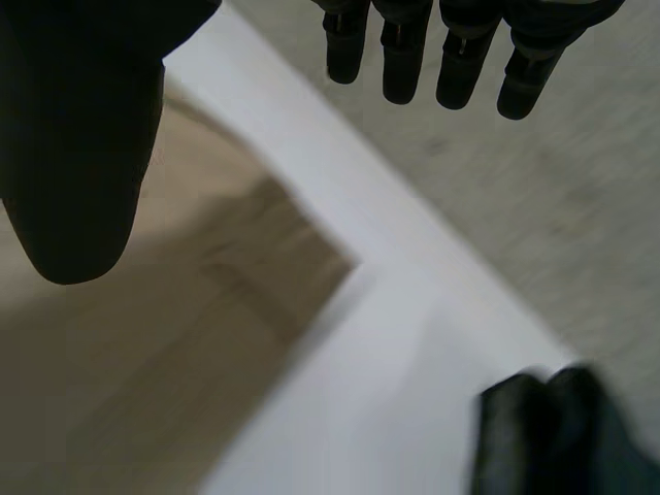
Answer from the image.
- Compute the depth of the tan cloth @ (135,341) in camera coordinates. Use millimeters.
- 184 millimeters or so.
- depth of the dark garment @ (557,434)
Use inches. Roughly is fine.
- Roughly 10 inches from the viewpoint.
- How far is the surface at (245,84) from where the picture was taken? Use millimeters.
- About 471 millimeters.
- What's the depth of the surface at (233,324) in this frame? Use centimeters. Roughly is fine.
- Close to 23 centimeters.
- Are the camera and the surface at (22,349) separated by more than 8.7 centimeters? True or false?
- True.
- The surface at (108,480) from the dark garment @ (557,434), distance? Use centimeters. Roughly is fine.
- I get 26 centimeters.
